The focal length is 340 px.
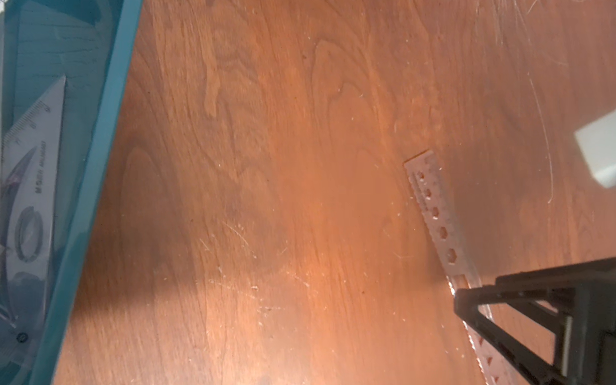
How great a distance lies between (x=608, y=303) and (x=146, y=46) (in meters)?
0.262

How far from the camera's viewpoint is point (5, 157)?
0.150m

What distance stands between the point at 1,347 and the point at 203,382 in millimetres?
96

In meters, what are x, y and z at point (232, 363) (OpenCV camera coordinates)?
(-0.044, 0.093, 0.184)

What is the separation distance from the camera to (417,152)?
0.267 meters

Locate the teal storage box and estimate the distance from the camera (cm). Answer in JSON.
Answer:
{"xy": [121, 77], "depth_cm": 12.0}

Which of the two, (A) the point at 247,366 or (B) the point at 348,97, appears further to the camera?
(B) the point at 348,97

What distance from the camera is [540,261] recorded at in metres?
0.313

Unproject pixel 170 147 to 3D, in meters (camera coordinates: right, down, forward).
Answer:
(-0.078, -0.023, 0.189)

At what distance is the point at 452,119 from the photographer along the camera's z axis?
28.9 centimetres

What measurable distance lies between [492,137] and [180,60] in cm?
25.7

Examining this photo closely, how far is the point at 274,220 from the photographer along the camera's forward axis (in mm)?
209

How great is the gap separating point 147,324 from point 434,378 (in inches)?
8.02

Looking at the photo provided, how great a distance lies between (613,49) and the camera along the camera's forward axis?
0.416 metres

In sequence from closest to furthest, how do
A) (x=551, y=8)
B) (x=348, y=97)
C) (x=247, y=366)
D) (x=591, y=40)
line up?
(x=247, y=366) < (x=348, y=97) < (x=551, y=8) < (x=591, y=40)

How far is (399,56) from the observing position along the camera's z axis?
273 mm

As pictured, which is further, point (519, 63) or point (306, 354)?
point (519, 63)

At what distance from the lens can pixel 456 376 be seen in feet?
0.830
